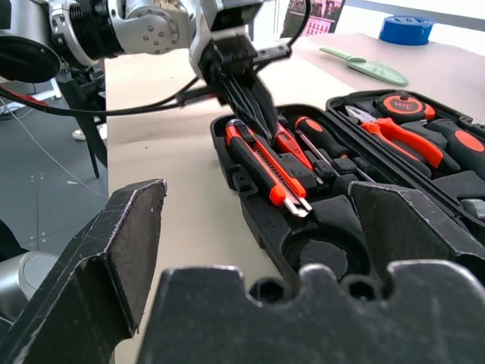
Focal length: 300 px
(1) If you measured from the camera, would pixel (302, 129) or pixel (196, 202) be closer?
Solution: pixel (196, 202)
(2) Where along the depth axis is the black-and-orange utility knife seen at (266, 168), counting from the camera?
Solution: 10.4 in
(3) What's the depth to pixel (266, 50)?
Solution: 11.3 in
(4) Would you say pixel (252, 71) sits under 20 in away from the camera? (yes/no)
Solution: yes
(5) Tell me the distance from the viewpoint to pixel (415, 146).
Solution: 12.3 in
